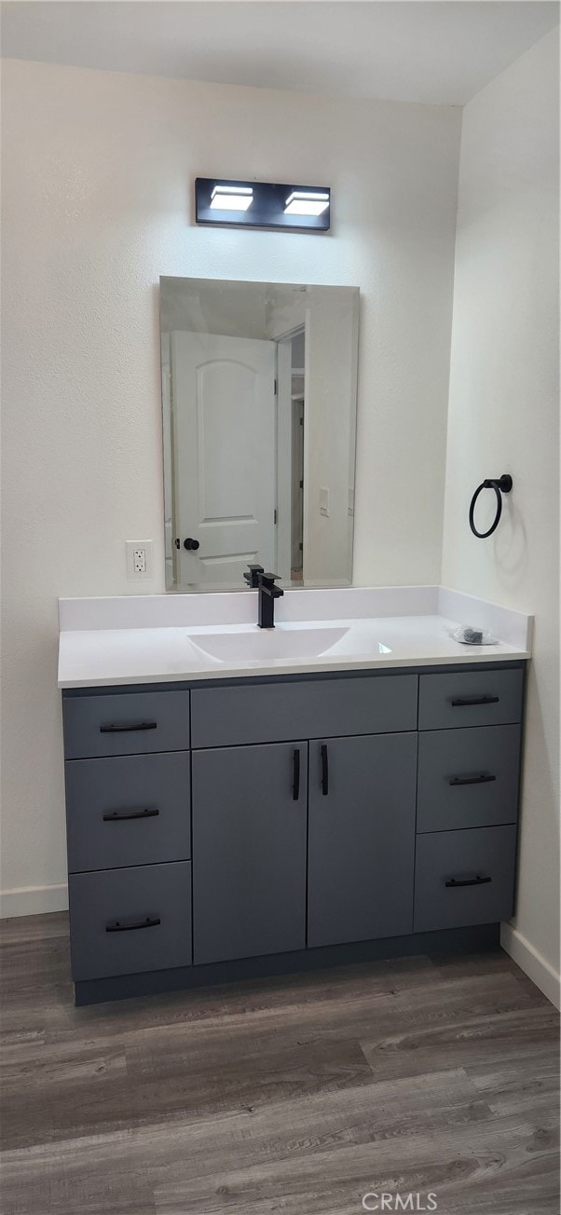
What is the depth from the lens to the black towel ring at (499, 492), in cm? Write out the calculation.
Opposite edges: (504, 473), (478, 539)
Real size across the line of sight ≈ 19.4 cm
Size in the image = √((504 - 478)² + (539 - 473)²) = 71 px
Focal length ≈ 860 px
Distance from the camera = focal length × real size / size in the image = 860 × 19.4 / 71 = 235.0 cm
